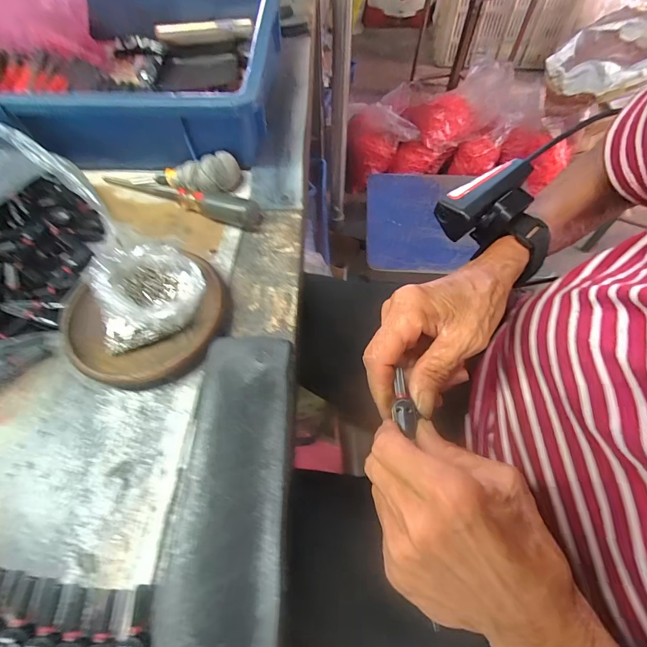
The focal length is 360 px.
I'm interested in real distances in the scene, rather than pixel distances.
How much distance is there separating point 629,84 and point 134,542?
1.426 m

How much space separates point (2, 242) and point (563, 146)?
1367 mm

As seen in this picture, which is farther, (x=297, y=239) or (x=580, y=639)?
(x=297, y=239)

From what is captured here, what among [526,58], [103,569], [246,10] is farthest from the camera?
[526,58]

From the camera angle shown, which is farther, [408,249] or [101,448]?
[408,249]

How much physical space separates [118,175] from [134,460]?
286 millimetres

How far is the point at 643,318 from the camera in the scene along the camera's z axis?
7.58 inches

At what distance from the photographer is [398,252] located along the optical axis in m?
0.987

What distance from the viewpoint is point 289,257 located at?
1.022 ft

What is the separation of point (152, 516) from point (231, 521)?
0.053 m

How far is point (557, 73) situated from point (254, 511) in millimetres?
1420

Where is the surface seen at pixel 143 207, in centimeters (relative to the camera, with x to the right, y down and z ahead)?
(-17.3, -11.2, 34.3)

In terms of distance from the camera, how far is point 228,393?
0.237 meters

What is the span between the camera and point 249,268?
0.304 meters

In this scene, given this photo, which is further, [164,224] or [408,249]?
[408,249]

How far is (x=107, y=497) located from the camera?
21.7 centimetres

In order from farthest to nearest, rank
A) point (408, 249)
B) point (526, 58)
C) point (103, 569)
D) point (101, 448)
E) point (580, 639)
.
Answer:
point (526, 58) > point (408, 249) > point (101, 448) > point (103, 569) > point (580, 639)

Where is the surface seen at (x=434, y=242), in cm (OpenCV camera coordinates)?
(31.0, -22.5, 99.2)

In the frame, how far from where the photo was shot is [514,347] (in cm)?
27.0

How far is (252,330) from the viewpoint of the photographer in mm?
275

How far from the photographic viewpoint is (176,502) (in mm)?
216

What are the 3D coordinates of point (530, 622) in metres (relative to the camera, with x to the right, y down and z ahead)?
(0.087, 0.125, 0.149)

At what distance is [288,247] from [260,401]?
14.4 cm
